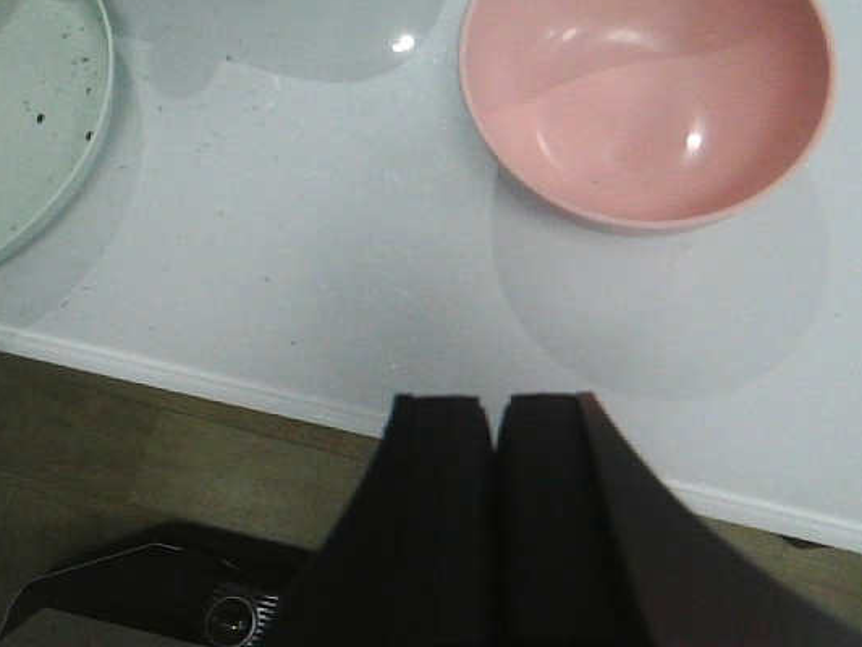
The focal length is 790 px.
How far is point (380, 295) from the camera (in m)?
0.323
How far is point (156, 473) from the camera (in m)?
1.022
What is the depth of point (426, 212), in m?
0.334
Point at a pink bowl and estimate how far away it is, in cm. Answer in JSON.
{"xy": [649, 60], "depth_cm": 33.4}
